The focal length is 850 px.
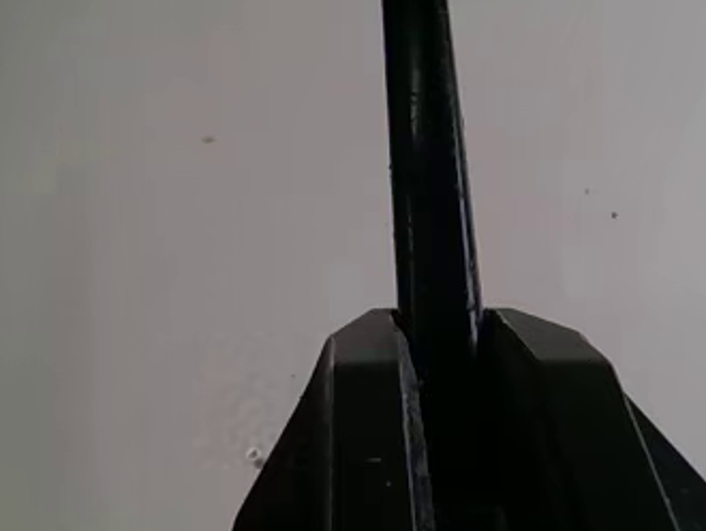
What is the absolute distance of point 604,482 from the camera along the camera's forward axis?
0.212ft

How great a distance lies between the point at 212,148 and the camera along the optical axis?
0.201 meters

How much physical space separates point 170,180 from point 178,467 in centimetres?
6.9

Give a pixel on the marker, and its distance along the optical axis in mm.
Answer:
(426, 129), 96 mm

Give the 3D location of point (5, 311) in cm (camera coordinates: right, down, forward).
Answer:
(-7.2, 1.0, 17.2)

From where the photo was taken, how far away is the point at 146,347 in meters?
0.172

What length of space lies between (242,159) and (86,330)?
0.183 feet

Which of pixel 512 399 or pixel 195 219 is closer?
pixel 512 399

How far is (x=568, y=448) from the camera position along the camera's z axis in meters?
0.067

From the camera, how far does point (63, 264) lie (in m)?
0.179

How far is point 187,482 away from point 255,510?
0.099 metres

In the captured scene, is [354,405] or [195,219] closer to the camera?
[354,405]

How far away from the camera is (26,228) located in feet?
0.599

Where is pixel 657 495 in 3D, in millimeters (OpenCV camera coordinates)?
(23, 18, 64)

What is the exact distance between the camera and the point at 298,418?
7.2cm

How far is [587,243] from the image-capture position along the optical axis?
20.2 centimetres
